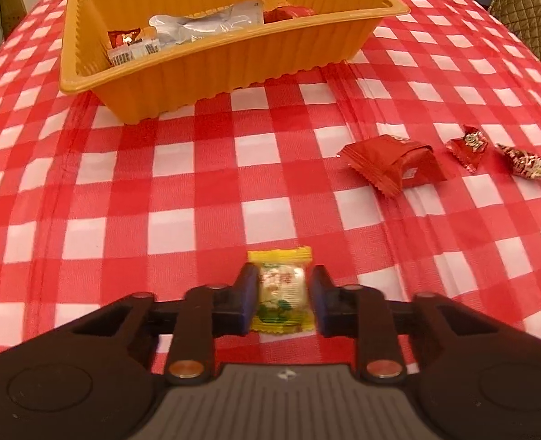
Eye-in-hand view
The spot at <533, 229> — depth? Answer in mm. 194 millimeters.
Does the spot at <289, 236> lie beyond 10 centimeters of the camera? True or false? True.
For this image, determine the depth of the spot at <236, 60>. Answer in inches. 9 inches.
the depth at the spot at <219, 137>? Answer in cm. 23 centimeters.
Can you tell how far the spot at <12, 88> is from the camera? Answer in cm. 27 centimeters.
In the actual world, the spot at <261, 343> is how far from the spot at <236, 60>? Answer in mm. 186 millimeters.
